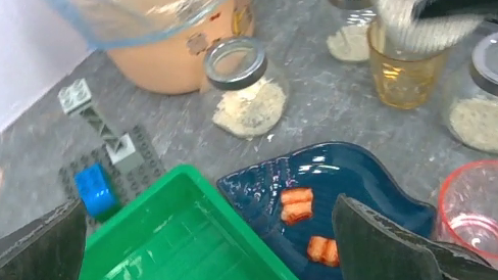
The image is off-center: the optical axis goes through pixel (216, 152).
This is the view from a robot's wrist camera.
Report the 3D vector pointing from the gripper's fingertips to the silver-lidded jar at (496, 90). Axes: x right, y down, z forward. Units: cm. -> (25.0, -7.4, 23.6)
